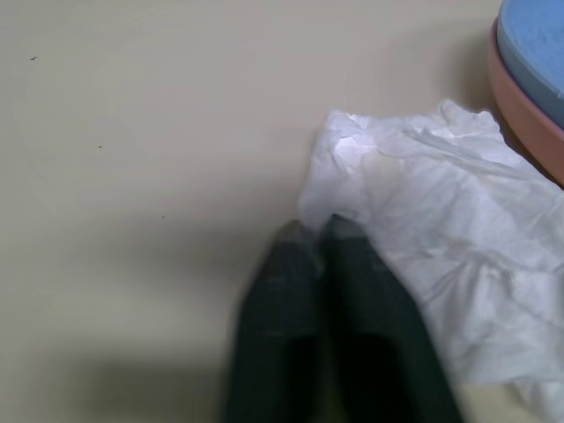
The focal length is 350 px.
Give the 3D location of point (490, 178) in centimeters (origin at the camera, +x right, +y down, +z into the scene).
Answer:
(6.3, -0.9, 10.4)

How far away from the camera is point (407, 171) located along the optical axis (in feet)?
0.339

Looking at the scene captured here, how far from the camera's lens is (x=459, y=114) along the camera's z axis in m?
0.129

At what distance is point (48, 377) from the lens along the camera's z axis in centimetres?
8.1

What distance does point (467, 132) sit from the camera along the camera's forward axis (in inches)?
4.87

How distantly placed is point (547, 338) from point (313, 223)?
0.197 ft

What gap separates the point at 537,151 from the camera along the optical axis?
4.54 inches

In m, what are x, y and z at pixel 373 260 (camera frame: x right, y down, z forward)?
(0.018, 0.010, 0.069)

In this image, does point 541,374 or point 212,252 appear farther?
point 212,252

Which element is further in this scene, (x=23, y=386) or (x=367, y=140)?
(x=367, y=140)

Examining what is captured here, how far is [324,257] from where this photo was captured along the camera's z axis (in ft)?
0.256

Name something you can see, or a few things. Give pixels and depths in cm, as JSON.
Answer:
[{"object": "crumpled white tissue", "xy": [432, 239], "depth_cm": 9.2}]

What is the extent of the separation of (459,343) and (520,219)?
0.131ft

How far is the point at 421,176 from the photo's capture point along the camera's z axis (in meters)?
0.101

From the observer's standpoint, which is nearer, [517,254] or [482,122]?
[517,254]

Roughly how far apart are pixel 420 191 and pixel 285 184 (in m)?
0.042

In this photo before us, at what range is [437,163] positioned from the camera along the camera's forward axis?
104mm

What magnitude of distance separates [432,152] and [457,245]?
34mm
